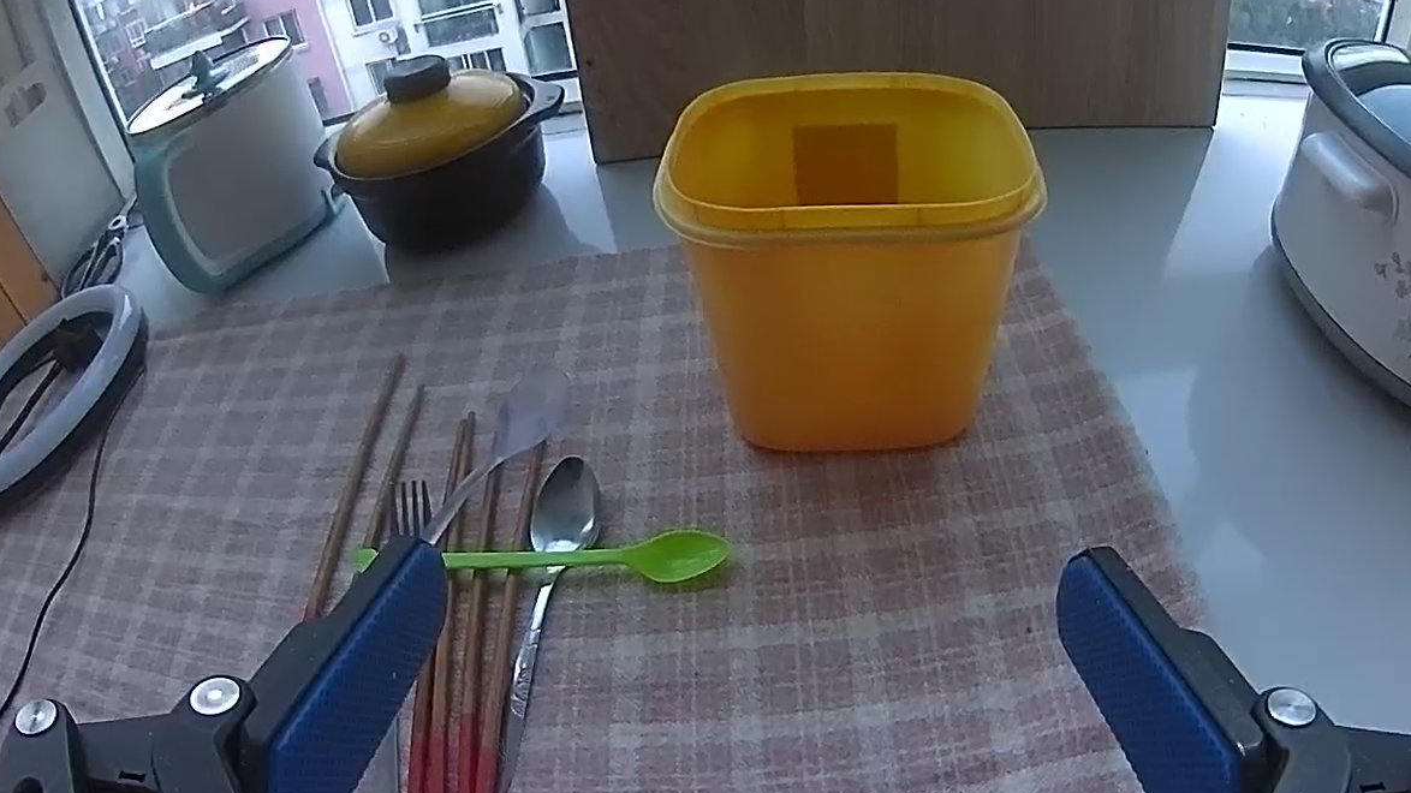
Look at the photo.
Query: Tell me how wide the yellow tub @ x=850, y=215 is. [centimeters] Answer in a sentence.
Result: Edge to edge, the yellow tub @ x=850, y=215 spans 12.0 centimeters.
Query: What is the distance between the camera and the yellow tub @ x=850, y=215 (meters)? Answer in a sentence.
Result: Along the camera's viewing axis, the yellow tub @ x=850, y=215 is 0.241 meters out.
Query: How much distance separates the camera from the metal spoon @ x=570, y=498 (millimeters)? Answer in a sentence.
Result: The metal spoon @ x=570, y=498 appears at a camera distance of 326 millimeters.
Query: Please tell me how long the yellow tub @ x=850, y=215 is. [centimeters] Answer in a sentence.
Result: The estimate for the length of the yellow tub @ x=850, y=215 is 17.2 centimeters.
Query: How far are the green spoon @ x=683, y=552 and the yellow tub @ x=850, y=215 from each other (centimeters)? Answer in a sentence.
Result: Going straight from the green spoon @ x=683, y=552 to the yellow tub @ x=850, y=215 covers 16.0 centimeters.
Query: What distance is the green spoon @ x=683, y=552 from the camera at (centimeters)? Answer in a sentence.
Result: Measured from the camera, the green spoon @ x=683, y=552 is 30.6 centimeters away.
